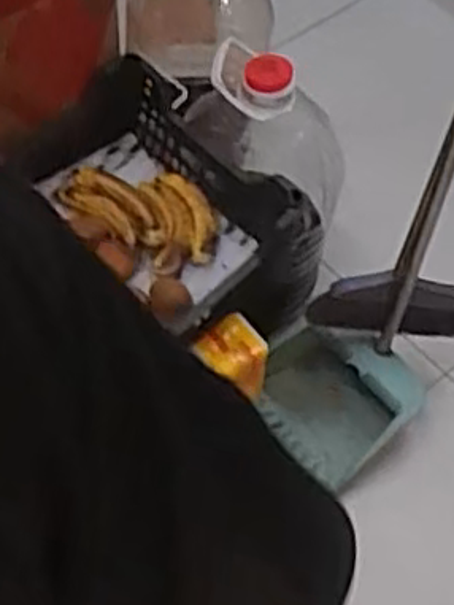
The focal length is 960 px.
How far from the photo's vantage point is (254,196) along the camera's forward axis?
1.358 metres

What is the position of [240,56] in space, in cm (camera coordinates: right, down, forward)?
(1.8, -34.7, 136.7)

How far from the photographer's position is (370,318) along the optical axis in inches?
61.42

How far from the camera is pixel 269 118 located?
142.4cm

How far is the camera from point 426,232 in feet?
4.536

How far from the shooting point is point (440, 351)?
1730mm

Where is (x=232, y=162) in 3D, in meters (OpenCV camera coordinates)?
(0.007, -0.198, 1.370)

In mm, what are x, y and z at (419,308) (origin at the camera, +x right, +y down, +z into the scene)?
(301, 10, 1534)

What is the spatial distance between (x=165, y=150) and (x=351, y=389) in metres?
0.538

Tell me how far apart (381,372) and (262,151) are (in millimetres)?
421

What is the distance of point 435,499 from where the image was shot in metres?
1.590

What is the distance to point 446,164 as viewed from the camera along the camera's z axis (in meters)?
1.248

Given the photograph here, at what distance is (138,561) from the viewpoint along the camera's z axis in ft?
0.959

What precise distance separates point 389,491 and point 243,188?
0.573 m

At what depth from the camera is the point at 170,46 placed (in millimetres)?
1825
